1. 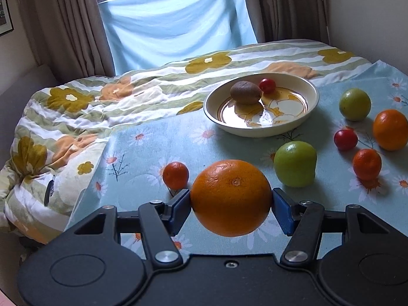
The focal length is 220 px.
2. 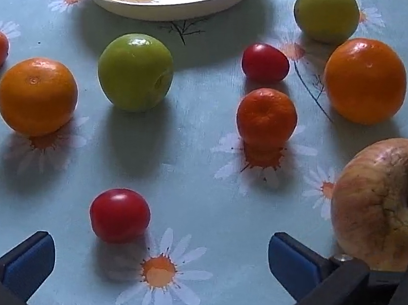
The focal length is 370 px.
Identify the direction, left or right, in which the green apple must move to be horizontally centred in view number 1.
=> Left.
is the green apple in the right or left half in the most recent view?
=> Left.
